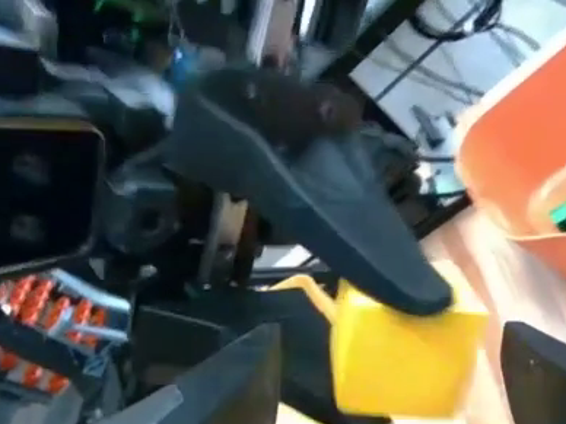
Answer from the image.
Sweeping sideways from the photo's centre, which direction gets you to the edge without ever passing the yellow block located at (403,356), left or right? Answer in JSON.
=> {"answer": "left"}
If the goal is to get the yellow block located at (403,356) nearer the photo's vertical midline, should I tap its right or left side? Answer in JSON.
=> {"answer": "right"}
